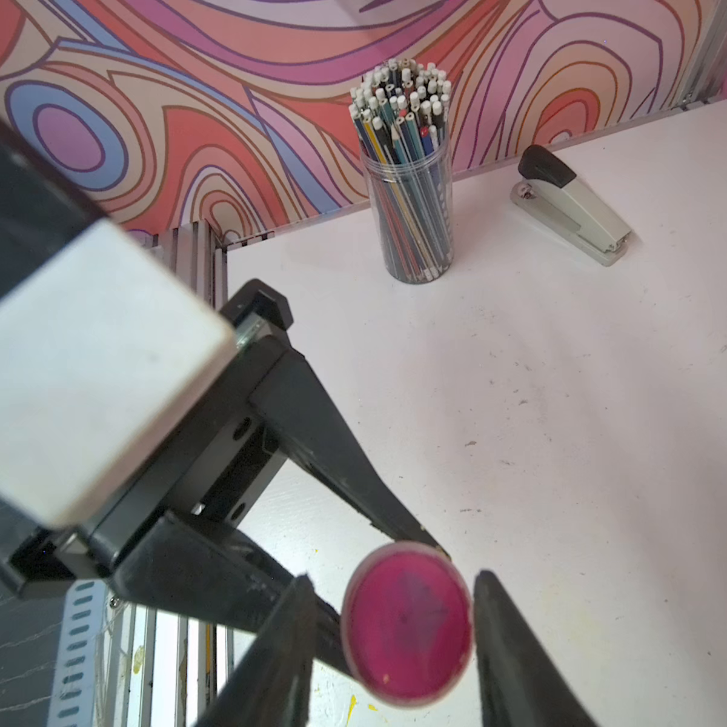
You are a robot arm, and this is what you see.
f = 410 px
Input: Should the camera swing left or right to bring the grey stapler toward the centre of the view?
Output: Right.
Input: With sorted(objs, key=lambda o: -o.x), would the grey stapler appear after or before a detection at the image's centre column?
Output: Before.
